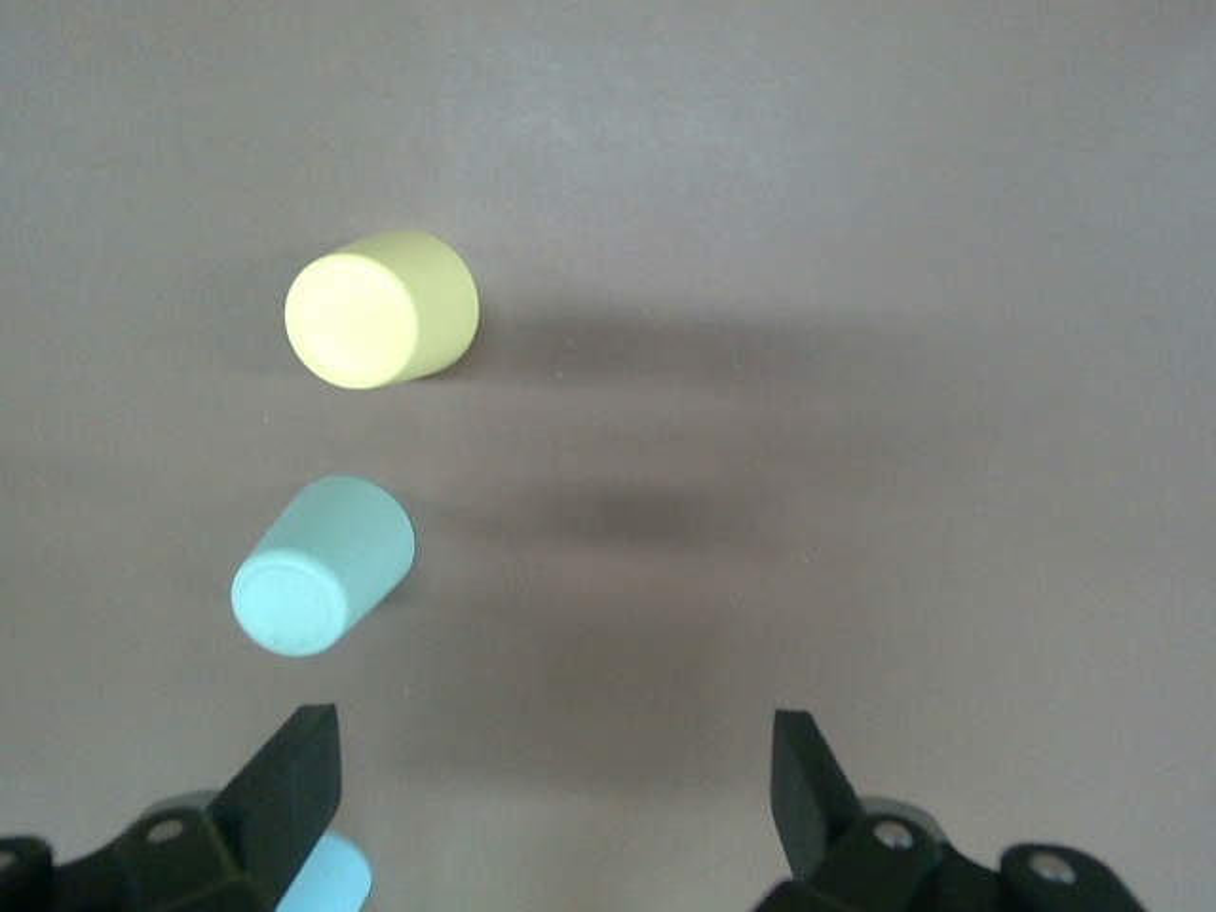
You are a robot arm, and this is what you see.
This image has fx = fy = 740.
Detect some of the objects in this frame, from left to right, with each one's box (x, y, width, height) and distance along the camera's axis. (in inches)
- light blue cup: [232, 475, 184, 182]; 14.2 in
- yellow cup: [285, 230, 194, 160]; 11.9 in

